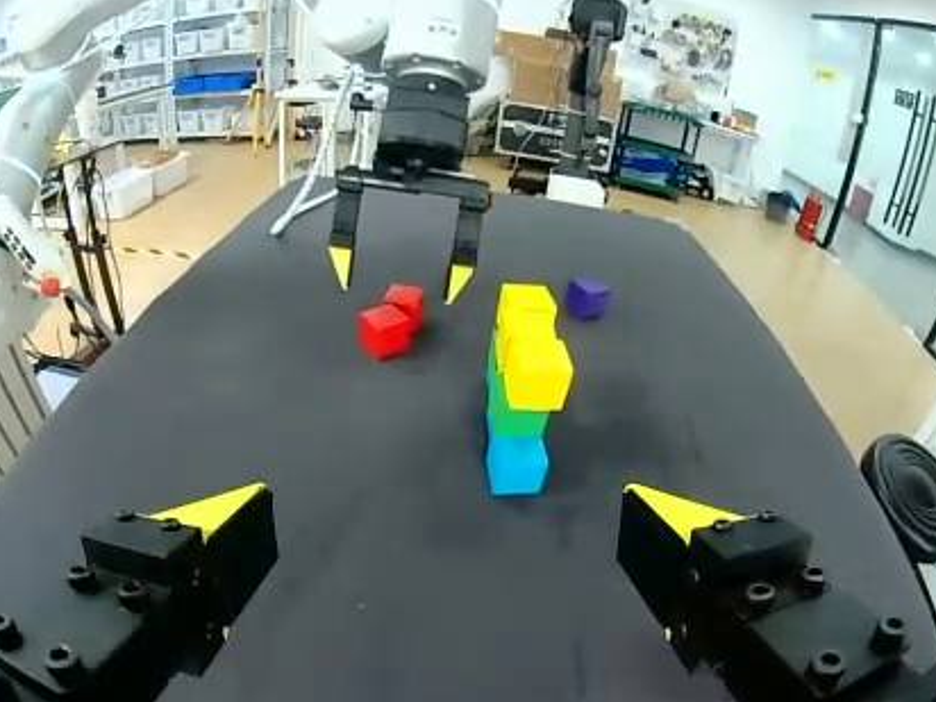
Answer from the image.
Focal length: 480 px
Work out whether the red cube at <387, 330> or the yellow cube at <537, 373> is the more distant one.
The red cube.

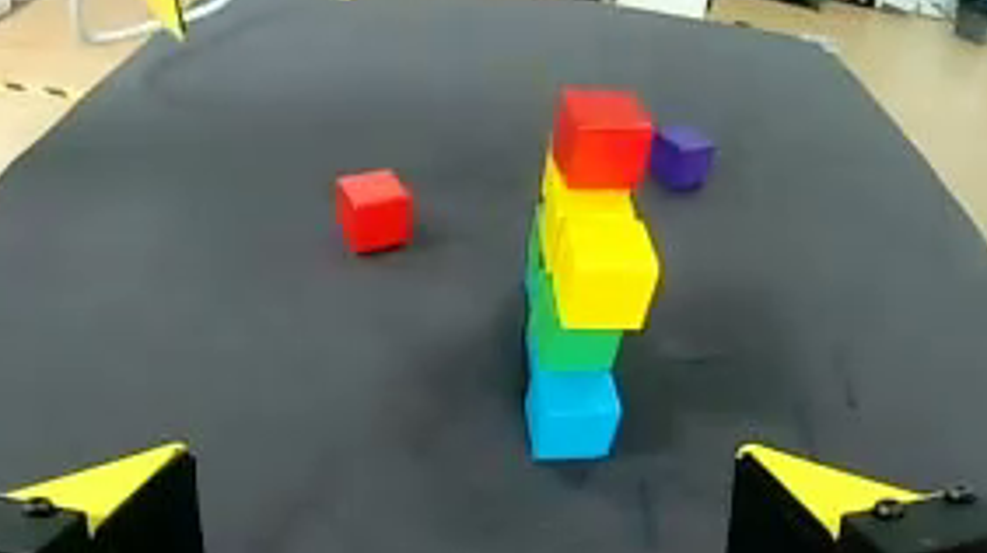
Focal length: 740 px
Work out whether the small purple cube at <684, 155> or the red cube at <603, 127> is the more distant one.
The small purple cube.

